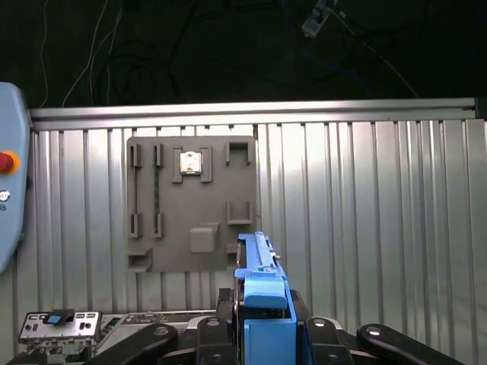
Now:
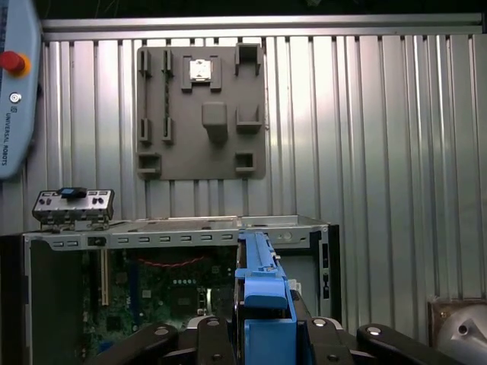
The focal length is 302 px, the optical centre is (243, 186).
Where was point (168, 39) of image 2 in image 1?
[158, 127]
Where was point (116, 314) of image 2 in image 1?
out of view
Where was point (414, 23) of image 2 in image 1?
[407, 109]
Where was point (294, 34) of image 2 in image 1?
[285, 121]
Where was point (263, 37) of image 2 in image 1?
[255, 124]
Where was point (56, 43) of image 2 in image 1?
[46, 133]
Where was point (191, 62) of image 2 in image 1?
[181, 155]
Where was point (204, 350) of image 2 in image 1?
on the gripper
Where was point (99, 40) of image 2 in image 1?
[89, 129]
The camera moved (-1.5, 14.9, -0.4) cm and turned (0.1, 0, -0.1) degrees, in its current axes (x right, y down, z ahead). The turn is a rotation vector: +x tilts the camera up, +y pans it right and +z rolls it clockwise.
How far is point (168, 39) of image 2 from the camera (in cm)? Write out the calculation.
Same point in image 1: (158, 127)
Lens distortion: small
With the camera's turn undone = (158, 127) rotated by (-0.1, 0, 0.1) degrees = (158, 127)
Shift in y = 127 − 39 = 88 px
Pixels from centre = 127 − 186 = -59 px
Depth = (focal length × move down − pixels from centre × move ahead) ÷ shift = (302 × 14.9 − (-59) × (-0.4)) ÷ 88 = (4499.8 − 23.6) ÷ 88 = 4476.2 ÷ 88 = 50.9 cm
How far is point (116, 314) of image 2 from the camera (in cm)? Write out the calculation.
Same point in image 1: out of view, so can't triangulate
Depth by eye ≈ 46.6 cm
